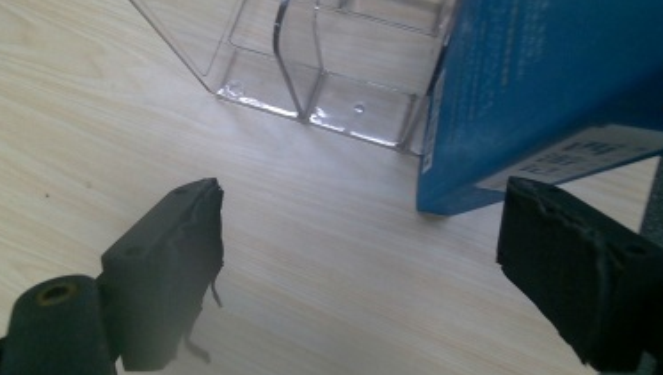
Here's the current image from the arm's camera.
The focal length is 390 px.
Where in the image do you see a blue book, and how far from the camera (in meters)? <564, 52>, 0.098 m
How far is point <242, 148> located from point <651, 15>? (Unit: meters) Estimated: 0.265 m.
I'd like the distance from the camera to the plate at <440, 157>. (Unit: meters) I don't see any plate in this image.
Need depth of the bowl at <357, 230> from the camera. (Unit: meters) I don't see a bowl.
